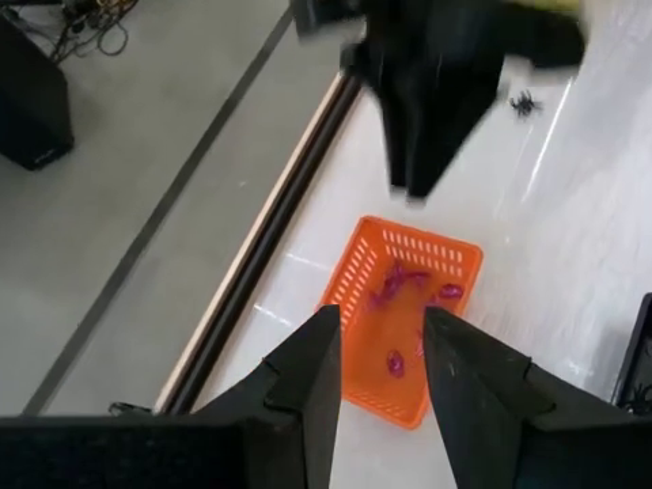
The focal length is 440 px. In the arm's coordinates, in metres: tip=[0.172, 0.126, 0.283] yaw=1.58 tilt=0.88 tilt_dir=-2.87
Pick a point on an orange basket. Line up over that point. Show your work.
Orange basket: at (386, 389)
Where the gripper would land: (465, 433)
Error right in the image: about -0.063 m
Error up in the image: about 0.038 m
Image right, in the arm's axes = (cos(yaw), sin(yaw)) = (cos(1.58), sin(1.58)) = (-0.009, 1.000)
Image up, in the arm's axes = (-sin(yaw), cos(yaw)) = (-1.000, -0.009)
Move = error right * image right + error up * image up = -0.063 * (-0.009, 1.000) + 0.038 * (-1.000, -0.009) = (-0.037, -0.063) m
Goal = tip + move = (0.172, 0.126) + (-0.037, -0.063) = (0.135, 0.063) m
Length of the move = sqrt((-0.037)^2 + (-0.063)^2) = 0.073 m
Lined up before the move (within 0.02 m)? 0.073 >= 0.02, so no
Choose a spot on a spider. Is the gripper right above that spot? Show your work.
Spider: at (524, 103)
Where the gripper would land: (465, 433)
Error right in the image: about 0.104 m
Error up in the image: about 0.319 m
Image right, in the arm's axes = (cos(yaw), sin(yaw)) = (cos(1.58), sin(1.58)) = (-0.009, 1.000)
Image up, in the arm's axes = (-sin(yaw), cos(yaw)) = (-1.000, -0.009)
Move = error right * image right + error up * image up = 0.104 * (-0.009, 1.000) + 0.319 * (-1.000, -0.009) = (-0.320, 0.101) m
Goal = tip + move = (0.172, 0.126) + (-0.320, 0.101) = (-0.148, 0.227) m
Length of the move = sqrt((-0.320)^2 + 0.101^2) = 0.336 m
Lined up (within 0.02 m)? 0.336 >= 0.02, so no
